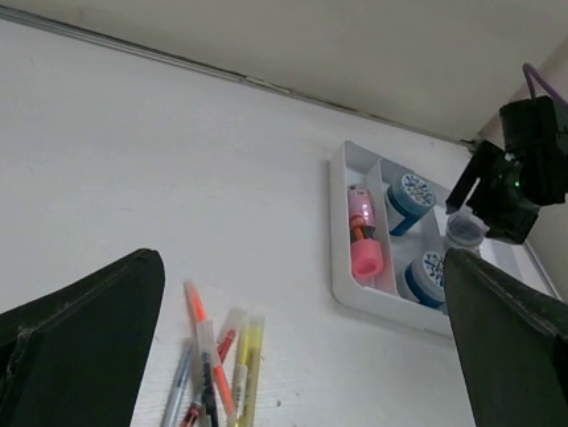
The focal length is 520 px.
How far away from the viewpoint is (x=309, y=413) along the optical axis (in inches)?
19.97

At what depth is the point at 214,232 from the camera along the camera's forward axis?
23.35 inches

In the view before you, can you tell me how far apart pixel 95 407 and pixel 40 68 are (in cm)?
60.9

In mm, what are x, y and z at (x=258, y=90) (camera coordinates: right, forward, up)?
(-40, 814, 193)

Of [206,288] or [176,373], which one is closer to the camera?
[176,373]

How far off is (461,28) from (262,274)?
22.51 inches

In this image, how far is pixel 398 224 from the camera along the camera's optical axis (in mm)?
718

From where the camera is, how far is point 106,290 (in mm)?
115

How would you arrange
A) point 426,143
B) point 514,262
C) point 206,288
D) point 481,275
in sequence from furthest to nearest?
point 426,143 → point 514,262 → point 206,288 → point 481,275

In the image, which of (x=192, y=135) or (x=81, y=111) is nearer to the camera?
(x=81, y=111)

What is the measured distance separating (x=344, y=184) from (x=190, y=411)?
0.366 meters

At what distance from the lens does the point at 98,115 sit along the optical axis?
0.620 m

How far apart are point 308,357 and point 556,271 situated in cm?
61.0

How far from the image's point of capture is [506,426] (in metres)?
0.098

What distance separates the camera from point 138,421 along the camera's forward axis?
0.432 meters

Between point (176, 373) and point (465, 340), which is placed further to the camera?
point (176, 373)

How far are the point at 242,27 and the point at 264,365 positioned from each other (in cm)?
49.6

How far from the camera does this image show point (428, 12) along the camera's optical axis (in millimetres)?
815

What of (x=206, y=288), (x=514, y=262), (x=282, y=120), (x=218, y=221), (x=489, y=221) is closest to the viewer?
(x=206, y=288)

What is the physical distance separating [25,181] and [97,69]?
213 mm

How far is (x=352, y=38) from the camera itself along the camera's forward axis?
0.826m

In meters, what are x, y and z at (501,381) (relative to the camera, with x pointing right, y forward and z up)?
(0.043, 0.100, -0.033)

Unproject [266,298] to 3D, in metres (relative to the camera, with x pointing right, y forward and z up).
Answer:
(-0.019, 0.569, -0.092)
